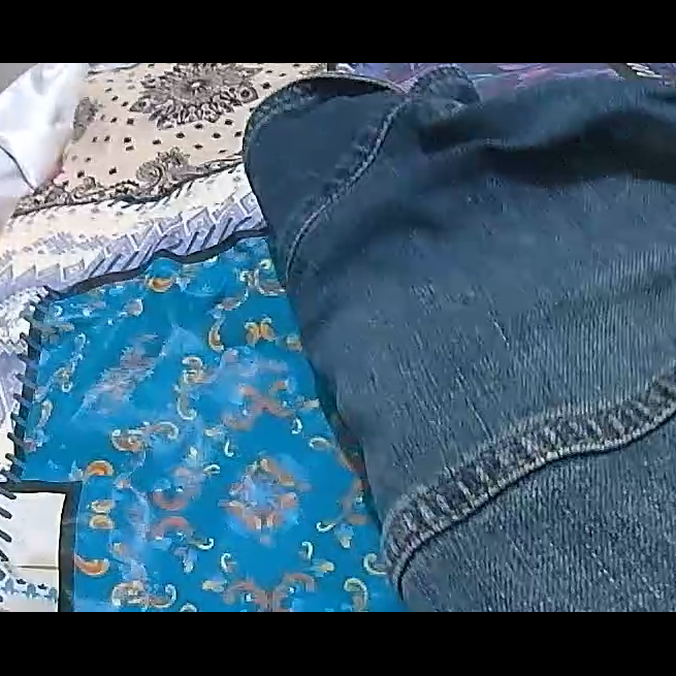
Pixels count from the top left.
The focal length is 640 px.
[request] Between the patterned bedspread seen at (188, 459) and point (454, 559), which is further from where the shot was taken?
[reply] The patterned bedspread seen at (188, 459).
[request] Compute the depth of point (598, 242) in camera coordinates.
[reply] 17.2 centimetres.
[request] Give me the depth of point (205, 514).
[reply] 25.1 centimetres.
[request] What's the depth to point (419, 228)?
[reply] 21.2 centimetres.
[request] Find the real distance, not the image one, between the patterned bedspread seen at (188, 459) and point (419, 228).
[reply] 13.8 centimetres.
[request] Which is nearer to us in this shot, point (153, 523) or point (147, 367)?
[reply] Point (153, 523).
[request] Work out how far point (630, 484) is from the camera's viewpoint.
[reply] 11.9 centimetres.
